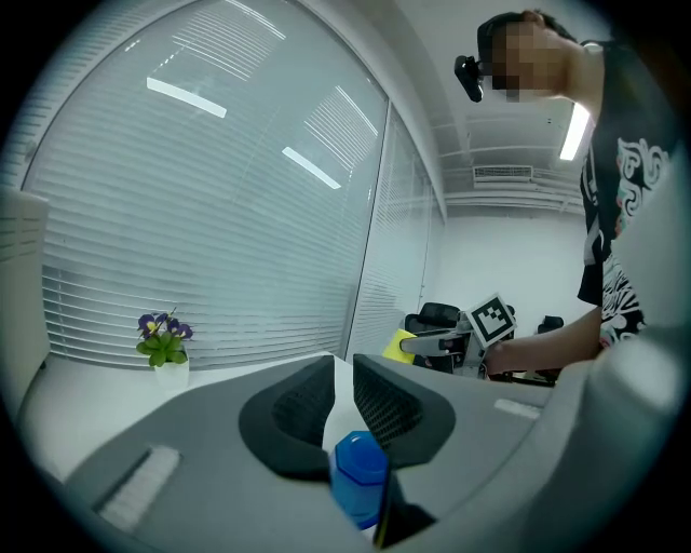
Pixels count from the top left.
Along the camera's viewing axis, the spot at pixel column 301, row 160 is 44cm out.
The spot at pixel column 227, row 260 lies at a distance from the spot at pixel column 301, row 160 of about 37cm.
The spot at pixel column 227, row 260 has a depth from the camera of 33cm.
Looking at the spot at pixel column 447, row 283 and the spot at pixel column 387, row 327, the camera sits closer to the spot at pixel column 387, row 327.
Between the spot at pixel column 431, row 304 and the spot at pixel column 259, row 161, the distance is 130cm.
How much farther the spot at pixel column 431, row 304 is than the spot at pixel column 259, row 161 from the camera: 81cm.
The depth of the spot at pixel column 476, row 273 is 213cm.
